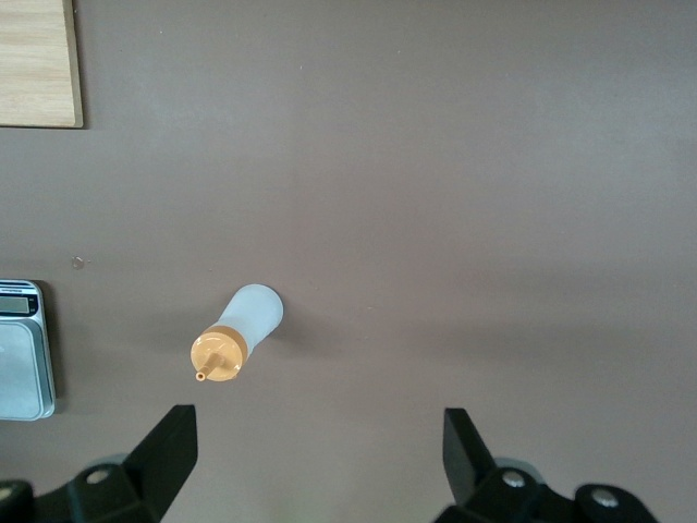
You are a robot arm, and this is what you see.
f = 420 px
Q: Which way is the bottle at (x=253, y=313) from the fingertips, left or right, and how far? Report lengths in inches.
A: Left by 3.9 in
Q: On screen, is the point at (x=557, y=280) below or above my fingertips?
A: Above
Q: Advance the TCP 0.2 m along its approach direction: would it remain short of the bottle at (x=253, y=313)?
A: Yes
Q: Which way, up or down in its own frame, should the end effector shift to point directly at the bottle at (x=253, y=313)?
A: Down
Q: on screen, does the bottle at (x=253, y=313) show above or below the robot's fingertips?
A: Above
